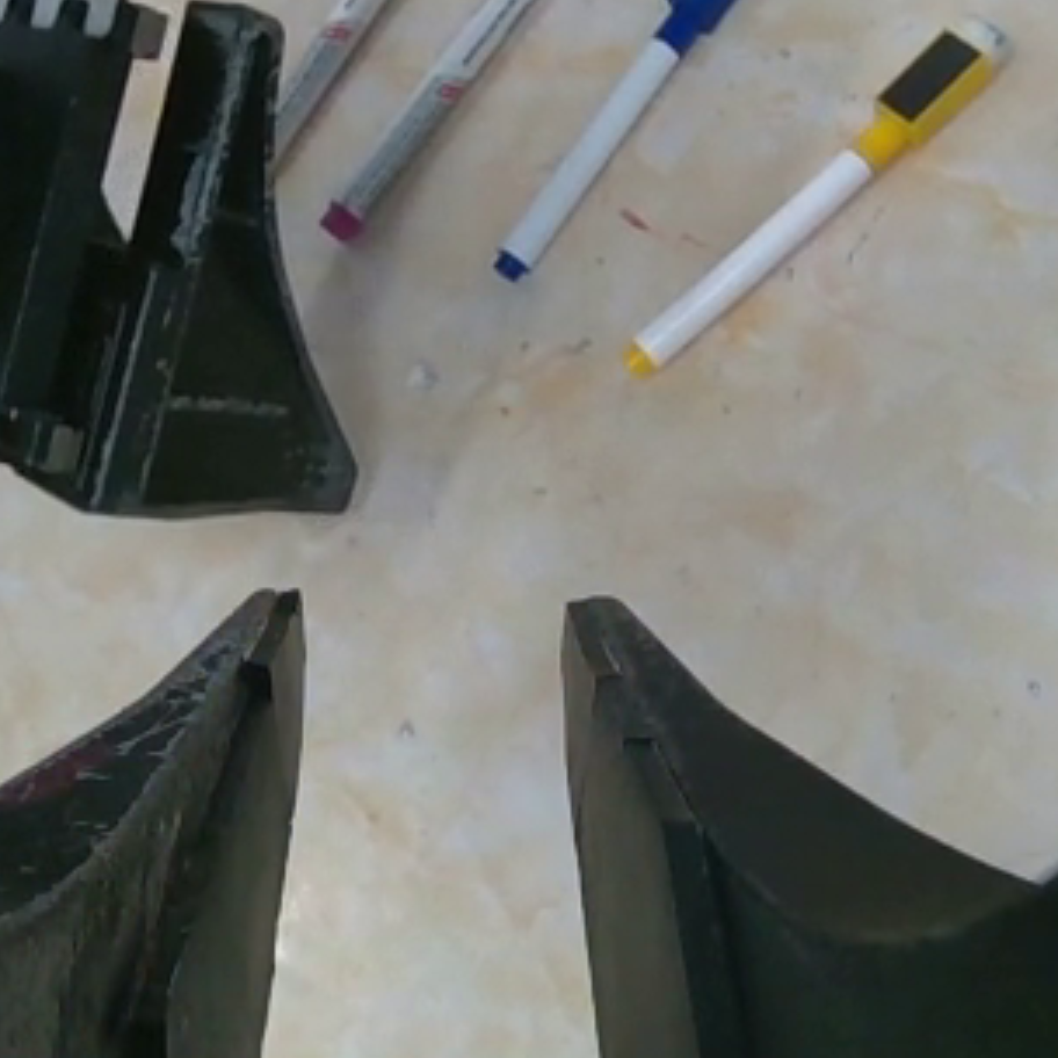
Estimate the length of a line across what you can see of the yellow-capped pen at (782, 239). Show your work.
True size: about 11.2 cm
Opposite edges: (646, 375), (997, 27)
Size in the image = sqrt((997 - 646)^2 + (375 - 27)^2) = 494 px
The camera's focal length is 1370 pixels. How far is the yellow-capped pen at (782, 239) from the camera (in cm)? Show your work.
Depth = focal length * true size / size in the image = 1370 * 11.2 / 494 = 31.1 cm
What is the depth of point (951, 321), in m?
0.30
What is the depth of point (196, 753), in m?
0.10
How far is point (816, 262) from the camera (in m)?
0.32
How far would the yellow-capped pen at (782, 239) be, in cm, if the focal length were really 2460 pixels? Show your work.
Depth = focal length * true size / size in the image = 2460 * 11.2 / 494 = 55.8 cm
